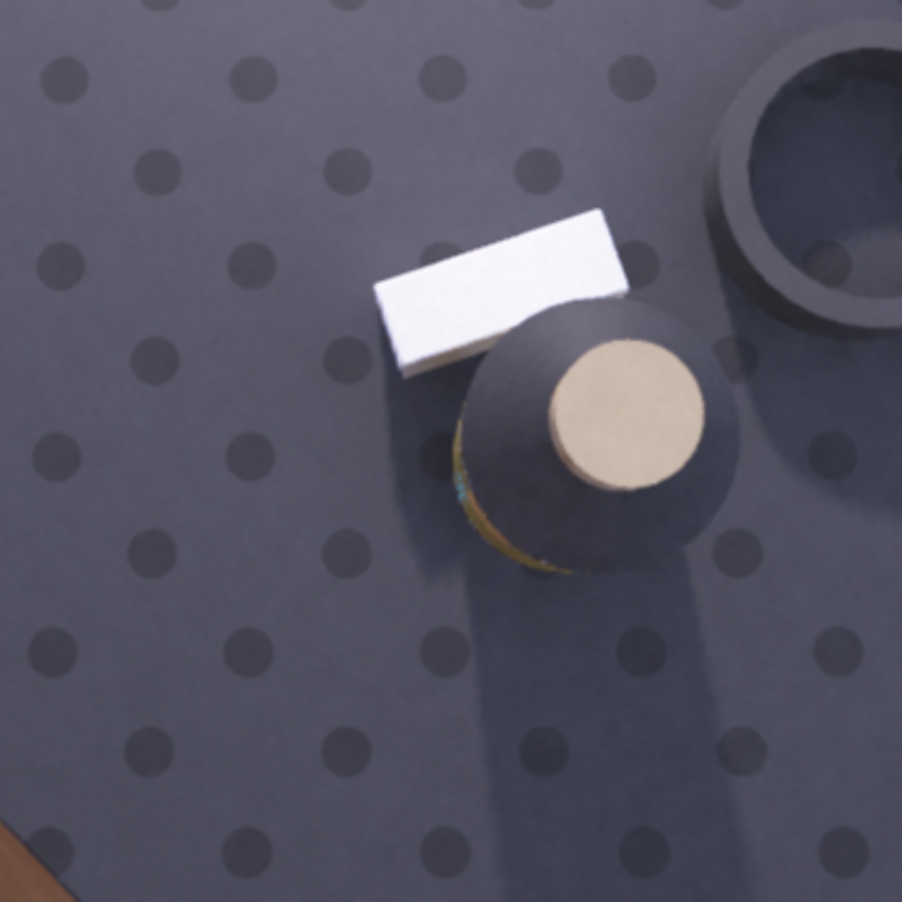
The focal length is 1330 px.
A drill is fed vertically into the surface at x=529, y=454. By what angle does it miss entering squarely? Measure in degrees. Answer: 55
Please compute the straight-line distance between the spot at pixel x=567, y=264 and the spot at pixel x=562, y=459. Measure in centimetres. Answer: 12
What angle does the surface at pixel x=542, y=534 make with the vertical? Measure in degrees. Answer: 35
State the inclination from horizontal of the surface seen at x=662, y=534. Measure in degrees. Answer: 55
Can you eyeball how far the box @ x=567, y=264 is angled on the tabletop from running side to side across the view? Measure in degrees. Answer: 19
